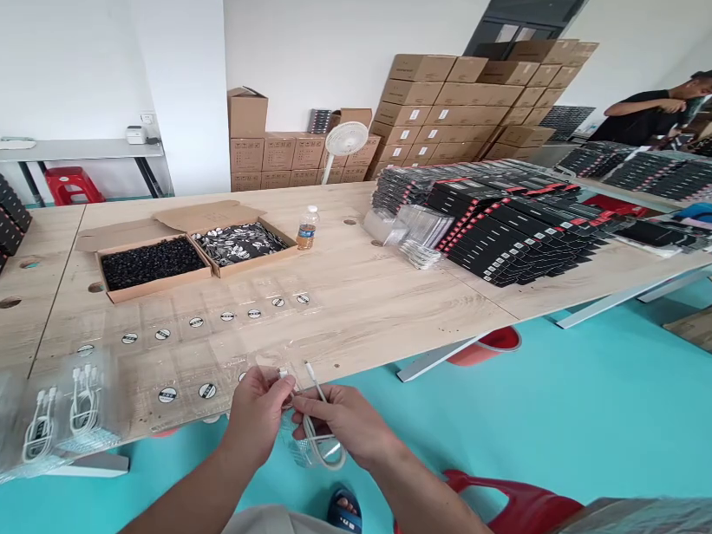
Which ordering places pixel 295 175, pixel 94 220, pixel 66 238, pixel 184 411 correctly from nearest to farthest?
pixel 184 411 < pixel 66 238 < pixel 94 220 < pixel 295 175

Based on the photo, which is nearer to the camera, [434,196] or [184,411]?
[184,411]

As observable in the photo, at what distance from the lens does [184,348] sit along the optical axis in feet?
1.932

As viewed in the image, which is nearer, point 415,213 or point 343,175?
point 415,213

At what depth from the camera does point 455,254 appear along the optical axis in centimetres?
117.3

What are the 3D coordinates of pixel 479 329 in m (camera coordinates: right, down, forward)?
(0.316, 0.224, 0.933)

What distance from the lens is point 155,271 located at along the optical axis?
2.298ft

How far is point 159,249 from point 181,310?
1.038 ft

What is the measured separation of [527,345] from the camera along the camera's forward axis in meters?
2.099

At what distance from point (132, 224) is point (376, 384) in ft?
4.669

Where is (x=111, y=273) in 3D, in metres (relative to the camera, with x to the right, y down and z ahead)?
(-0.718, 0.036, 0.661)

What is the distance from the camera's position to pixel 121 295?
2.044 feet

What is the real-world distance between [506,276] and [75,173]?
2.946 metres

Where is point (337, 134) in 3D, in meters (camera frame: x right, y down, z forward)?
(-0.112, -1.168, 1.813)

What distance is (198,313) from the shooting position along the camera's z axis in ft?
2.191

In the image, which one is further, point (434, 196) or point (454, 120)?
point (454, 120)

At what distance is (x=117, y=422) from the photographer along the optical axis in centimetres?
44.9

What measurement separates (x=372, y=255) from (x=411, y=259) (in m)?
0.137

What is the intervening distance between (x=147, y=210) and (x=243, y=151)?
1.518 m

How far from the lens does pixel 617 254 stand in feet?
4.993

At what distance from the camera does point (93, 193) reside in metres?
1.799

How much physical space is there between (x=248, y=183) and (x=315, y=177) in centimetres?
70.3

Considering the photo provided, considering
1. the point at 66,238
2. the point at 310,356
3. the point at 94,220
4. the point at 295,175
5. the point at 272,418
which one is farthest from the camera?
the point at 295,175
